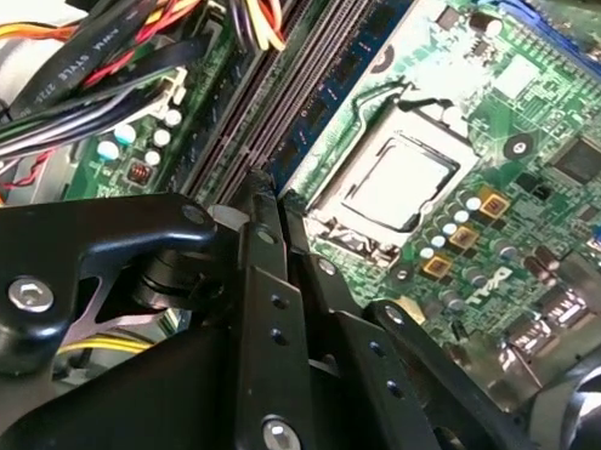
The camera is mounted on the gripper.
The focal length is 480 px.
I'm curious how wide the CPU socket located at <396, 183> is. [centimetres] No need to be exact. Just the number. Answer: 6
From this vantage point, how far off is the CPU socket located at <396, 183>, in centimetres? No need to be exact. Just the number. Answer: 20
